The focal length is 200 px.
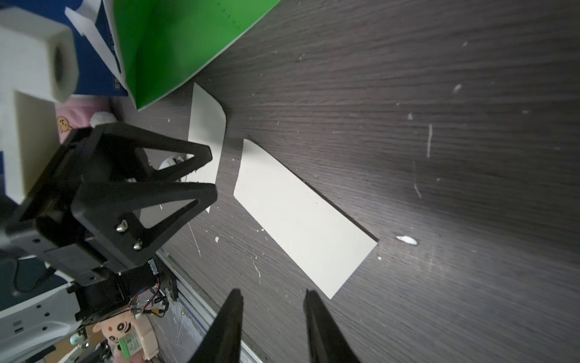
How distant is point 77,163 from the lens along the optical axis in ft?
0.43

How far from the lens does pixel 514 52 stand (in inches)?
3.32

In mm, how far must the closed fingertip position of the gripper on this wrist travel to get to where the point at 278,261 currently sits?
117

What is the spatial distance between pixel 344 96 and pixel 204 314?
40.5 cm

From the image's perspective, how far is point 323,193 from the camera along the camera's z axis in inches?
6.22

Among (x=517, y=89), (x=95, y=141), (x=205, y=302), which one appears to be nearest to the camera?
(x=517, y=89)

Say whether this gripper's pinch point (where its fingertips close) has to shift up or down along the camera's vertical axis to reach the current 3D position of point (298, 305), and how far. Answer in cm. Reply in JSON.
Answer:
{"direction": "down", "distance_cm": 6.4}

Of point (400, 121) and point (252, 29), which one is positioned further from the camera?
point (252, 29)

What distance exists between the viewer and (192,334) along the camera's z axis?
42.9cm

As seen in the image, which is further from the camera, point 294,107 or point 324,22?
point 294,107

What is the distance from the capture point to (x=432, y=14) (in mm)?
98

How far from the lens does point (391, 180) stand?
0.410 feet

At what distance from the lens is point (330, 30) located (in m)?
0.13

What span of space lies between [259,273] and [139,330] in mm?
698

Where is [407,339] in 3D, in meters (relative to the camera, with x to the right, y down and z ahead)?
(0.088, 0.100, 0.139)

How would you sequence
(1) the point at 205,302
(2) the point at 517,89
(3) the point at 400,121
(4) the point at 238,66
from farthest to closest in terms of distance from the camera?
1. (1) the point at 205,302
2. (4) the point at 238,66
3. (3) the point at 400,121
4. (2) the point at 517,89

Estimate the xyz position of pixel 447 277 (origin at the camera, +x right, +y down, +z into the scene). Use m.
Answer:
(0.097, 0.051, 0.116)

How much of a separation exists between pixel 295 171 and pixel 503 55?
12.5 centimetres

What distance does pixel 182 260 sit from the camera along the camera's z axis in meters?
0.39

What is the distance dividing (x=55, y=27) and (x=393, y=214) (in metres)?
0.21

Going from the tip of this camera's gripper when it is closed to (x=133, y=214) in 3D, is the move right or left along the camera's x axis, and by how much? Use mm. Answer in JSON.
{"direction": "left", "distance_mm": 103}

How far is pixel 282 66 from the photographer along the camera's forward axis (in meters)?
0.16

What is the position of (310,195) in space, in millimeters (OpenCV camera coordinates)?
(25, 10, 166)

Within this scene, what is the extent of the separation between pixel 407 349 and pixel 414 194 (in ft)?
0.34

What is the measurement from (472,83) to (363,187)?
71 millimetres

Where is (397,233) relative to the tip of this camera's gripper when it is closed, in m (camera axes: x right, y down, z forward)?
(0.074, -0.021, 0.034)

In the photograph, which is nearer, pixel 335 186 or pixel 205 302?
pixel 335 186
